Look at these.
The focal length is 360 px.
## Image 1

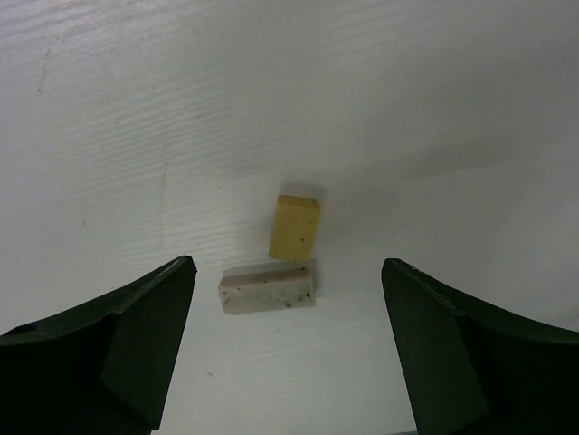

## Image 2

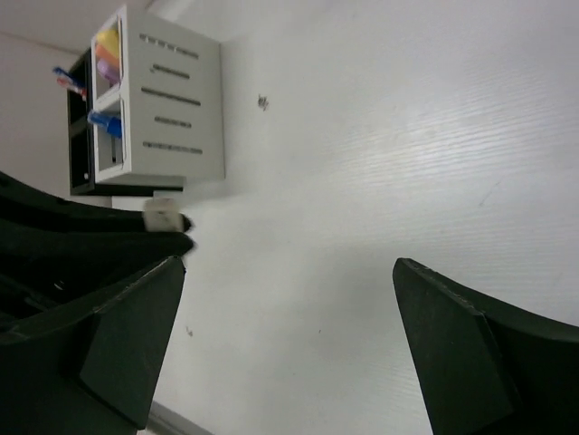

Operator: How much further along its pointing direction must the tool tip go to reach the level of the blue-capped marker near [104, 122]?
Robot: ~28.7cm
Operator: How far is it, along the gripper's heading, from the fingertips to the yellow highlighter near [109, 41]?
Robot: ~33.5cm
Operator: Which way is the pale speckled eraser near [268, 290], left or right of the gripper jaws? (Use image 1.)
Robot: left
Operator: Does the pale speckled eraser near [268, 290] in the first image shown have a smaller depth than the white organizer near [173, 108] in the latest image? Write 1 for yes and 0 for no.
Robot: 1
